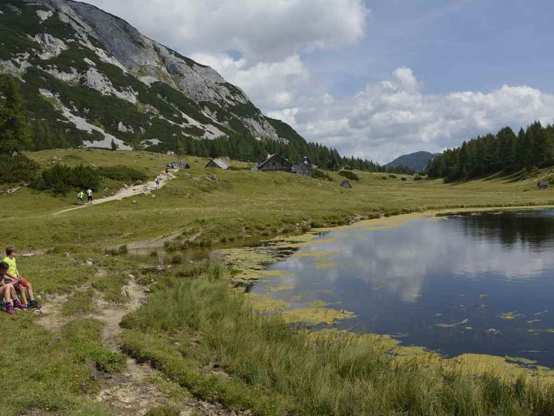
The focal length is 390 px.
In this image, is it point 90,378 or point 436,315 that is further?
point 436,315

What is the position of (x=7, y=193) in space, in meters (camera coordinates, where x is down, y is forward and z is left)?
(-1.95, 51.16, 35.37)

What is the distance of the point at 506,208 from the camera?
69.0m

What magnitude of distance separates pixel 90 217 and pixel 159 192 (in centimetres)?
2009

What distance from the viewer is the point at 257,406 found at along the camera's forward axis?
919 centimetres

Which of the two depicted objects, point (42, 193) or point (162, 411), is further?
point (42, 193)

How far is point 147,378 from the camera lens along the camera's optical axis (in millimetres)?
10620

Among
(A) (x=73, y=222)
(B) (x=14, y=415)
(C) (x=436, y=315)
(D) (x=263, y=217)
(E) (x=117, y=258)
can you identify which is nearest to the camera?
(B) (x=14, y=415)

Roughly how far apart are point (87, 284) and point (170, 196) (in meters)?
43.0

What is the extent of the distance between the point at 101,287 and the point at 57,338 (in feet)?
22.1

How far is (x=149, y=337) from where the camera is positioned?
42.4 ft

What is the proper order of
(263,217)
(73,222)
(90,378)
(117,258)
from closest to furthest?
(90,378) < (117,258) < (73,222) < (263,217)

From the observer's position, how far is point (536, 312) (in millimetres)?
16670

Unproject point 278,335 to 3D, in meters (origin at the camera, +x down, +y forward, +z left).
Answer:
(4.47, 13.55, -0.05)

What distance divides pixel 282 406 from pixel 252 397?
2.66 feet

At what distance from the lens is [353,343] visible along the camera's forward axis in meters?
12.5

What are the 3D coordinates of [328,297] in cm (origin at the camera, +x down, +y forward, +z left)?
(457, 1970, -265)

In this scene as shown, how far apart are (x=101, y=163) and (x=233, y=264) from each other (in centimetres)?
5987

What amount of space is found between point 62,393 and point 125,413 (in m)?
1.61

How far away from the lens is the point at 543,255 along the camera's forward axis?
94.7 feet

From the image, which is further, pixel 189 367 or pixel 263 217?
pixel 263 217

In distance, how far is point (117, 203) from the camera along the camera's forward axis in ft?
174

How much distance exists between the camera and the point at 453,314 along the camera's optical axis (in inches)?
663
